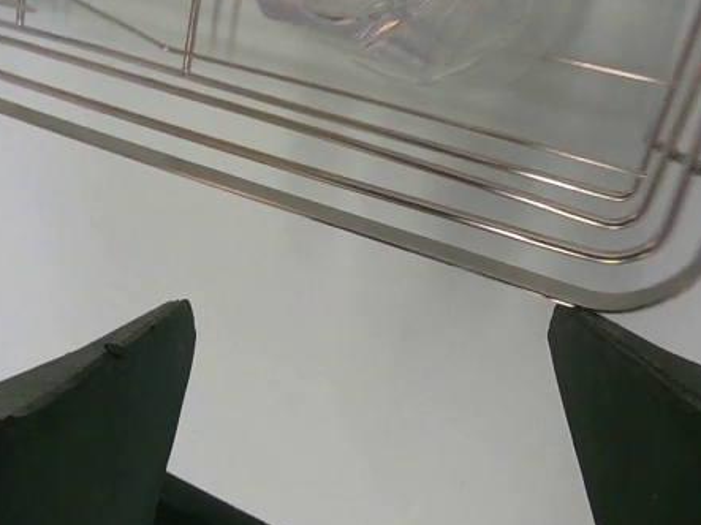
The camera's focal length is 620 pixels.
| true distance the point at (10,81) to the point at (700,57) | 0.358 m |
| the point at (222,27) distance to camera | 0.290 m |
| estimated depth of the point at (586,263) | 0.239 m |
